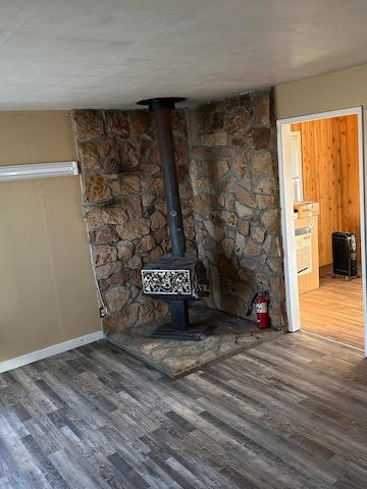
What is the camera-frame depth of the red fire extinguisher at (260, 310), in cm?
434.4
